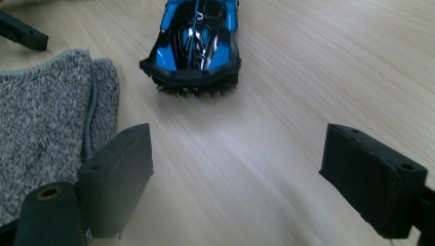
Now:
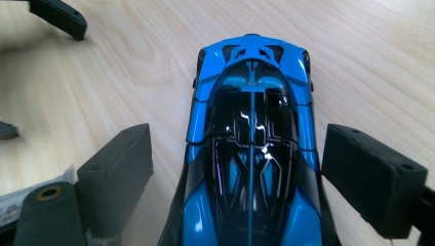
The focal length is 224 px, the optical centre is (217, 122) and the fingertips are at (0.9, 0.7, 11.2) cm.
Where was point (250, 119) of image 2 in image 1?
[195, 7]
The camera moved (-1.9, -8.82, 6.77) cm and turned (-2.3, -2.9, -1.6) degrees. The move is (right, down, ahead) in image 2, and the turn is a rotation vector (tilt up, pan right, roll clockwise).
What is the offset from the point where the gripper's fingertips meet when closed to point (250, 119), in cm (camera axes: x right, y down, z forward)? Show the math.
Match in image 1: (195, 7)
Lens distortion: small
With the camera's turn undone = (195, 7) rotated by (2.3, 2.9, 1.6) degrees = (209, -5)
Disparity in y = -5 - 119 = -124 px
Pixels from centre = -5 - 122 = -127 px
Depth = (focal length · move down - pixels from centre · move ahead) / disparity = (224 · (-8.82) - (-127) · 6.77) / (-124) = (-1975.68 - (-859.79)) / (-124) = -1115.89 / (-124) = 9.0 cm
Right of the camera = (x - centre x) · depth / focal length = (250 - 217) · 9.0 / 224 = 1.3 cm
Down from the camera = (y - centre y) · depth / focal length = (119 - 122) · 9.0 / 224 = -0.1 cm
From the fingertips = (right, down, depth) - fingertips = (1.3, -0.1, 9.0) - (0.9, 0.7, 11.2) = (0.4, -0.8, -2.2) cm
Between the fingers? maybe
